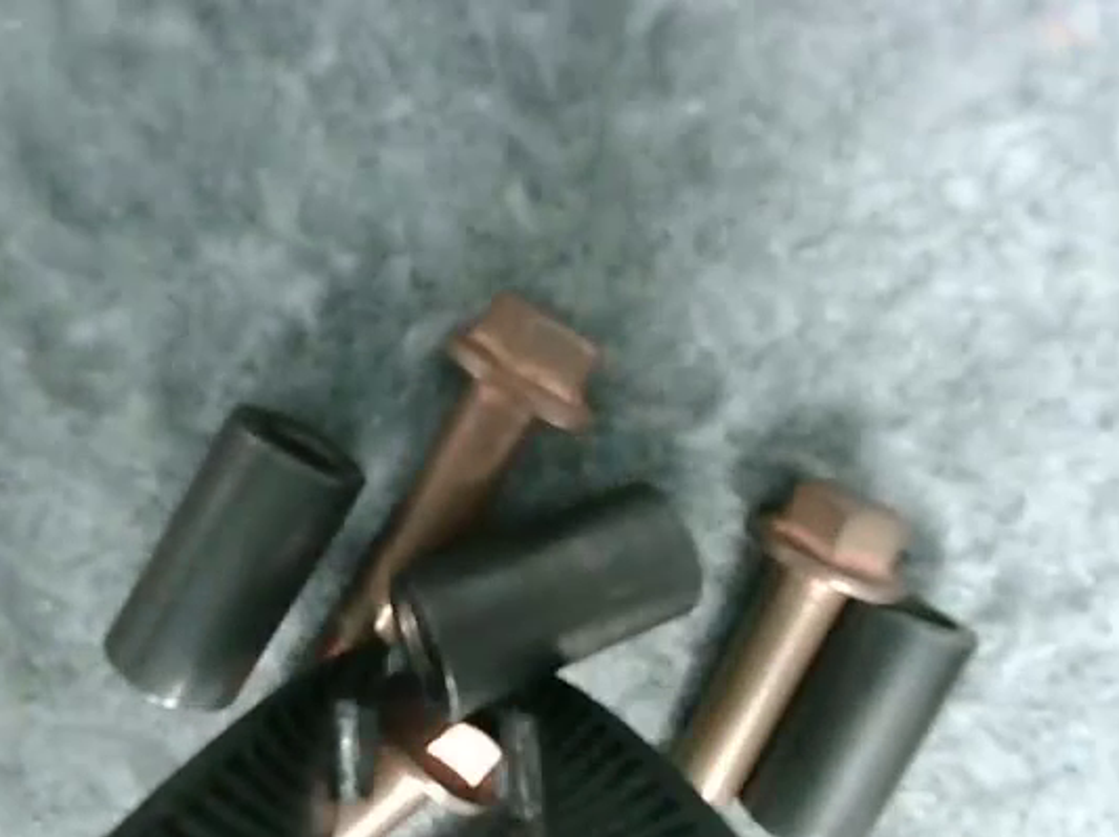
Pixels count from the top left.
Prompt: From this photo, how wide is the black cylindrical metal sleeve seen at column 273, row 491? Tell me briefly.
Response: About 0.018 m, judging by the image.

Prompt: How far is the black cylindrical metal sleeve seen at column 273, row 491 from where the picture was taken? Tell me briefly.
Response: Looks like 0.116 m.

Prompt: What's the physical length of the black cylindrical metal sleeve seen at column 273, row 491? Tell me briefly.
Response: 0.040 m.

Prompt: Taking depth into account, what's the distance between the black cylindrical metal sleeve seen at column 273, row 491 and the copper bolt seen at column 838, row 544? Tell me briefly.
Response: Roughly 0.073 m in a straight line.

